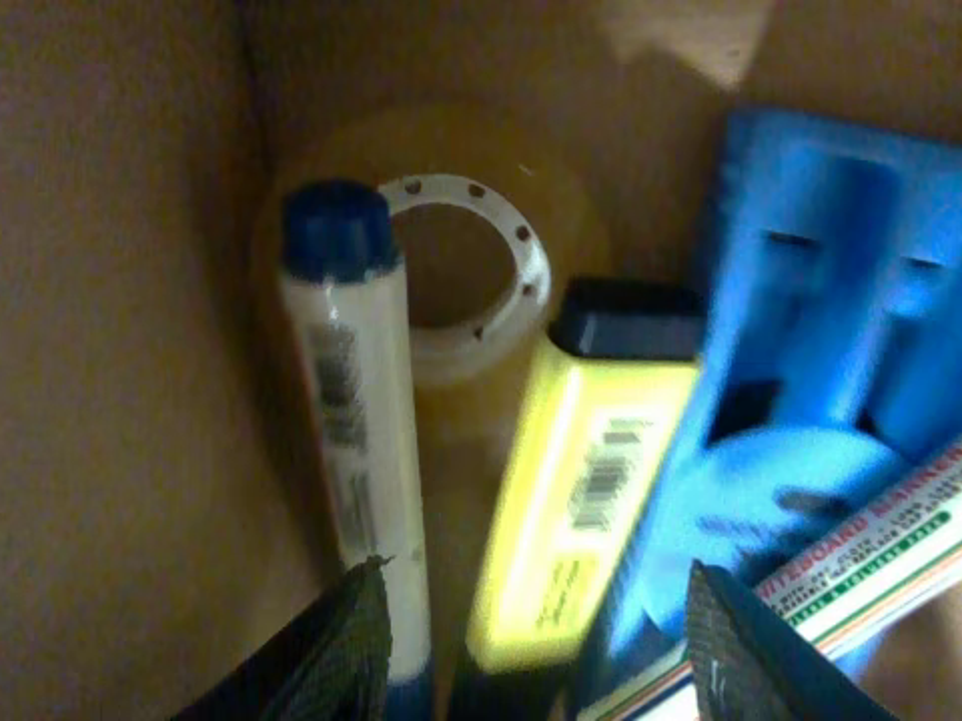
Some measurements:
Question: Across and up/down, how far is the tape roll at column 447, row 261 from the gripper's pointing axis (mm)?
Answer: 17 millimeters to the left and 38 millimeters up

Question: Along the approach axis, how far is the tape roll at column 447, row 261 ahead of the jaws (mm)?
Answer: 44 millimeters

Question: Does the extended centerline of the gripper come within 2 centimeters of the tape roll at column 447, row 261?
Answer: No

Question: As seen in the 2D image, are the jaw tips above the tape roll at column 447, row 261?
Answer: No

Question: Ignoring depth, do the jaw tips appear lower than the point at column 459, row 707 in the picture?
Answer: No

